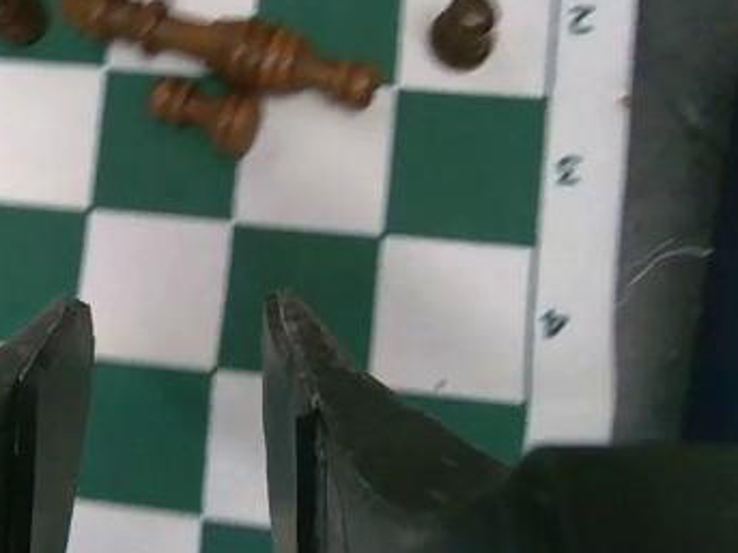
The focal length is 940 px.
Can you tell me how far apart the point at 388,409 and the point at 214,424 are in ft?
0.456

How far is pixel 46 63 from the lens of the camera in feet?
0.754

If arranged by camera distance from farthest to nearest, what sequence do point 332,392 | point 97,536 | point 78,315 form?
point 97,536, point 78,315, point 332,392

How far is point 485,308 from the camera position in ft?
0.761

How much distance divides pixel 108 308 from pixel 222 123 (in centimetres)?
5.5

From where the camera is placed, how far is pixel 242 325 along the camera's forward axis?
23.0 cm

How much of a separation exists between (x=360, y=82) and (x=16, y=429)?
149mm

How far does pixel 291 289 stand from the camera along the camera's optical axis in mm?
231

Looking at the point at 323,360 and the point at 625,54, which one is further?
the point at 625,54

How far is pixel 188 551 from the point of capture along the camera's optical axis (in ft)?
0.752

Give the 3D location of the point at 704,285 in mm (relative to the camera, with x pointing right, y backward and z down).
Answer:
(78, -235, 1)

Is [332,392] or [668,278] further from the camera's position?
[668,278]

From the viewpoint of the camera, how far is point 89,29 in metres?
0.220

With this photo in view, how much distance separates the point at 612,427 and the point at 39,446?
15.8 centimetres

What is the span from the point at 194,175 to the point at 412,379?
7.3 cm

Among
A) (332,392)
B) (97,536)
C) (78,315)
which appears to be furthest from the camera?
(97,536)

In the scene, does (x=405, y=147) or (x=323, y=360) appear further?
(x=405, y=147)

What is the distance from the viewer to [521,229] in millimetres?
233

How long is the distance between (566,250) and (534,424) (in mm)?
42

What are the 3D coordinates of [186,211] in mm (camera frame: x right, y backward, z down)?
(-46, -230, -16)

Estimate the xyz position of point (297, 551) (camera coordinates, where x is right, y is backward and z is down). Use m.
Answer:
(-0.008, -0.098, 0.028)

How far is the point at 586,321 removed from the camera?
0.761ft

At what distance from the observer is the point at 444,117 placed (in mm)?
232
